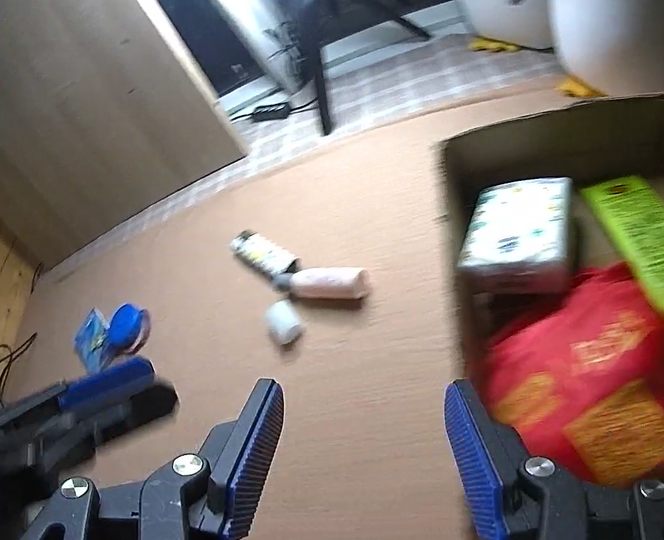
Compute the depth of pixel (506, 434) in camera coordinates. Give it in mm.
roughly 86 millimetres
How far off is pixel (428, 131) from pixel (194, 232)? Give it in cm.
roughly 27.2 centimetres
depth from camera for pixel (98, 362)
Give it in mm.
roughly 400 millimetres
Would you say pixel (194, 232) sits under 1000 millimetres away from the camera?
yes
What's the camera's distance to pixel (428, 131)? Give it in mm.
roughly 335 millimetres
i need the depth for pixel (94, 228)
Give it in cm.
roughly 58.8 centimetres
